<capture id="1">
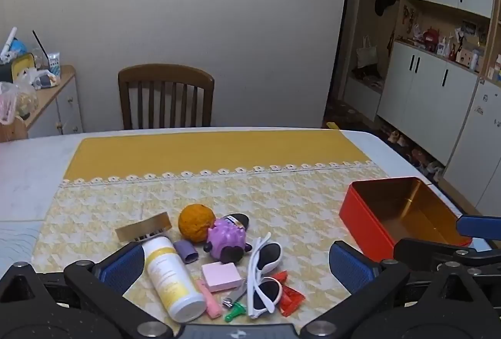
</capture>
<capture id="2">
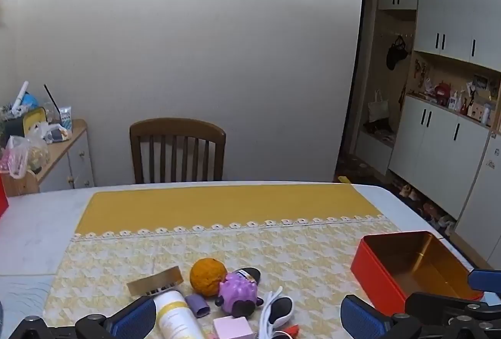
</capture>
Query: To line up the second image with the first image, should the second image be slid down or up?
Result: Up
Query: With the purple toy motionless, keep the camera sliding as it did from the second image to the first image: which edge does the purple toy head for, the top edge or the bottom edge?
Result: The top edge
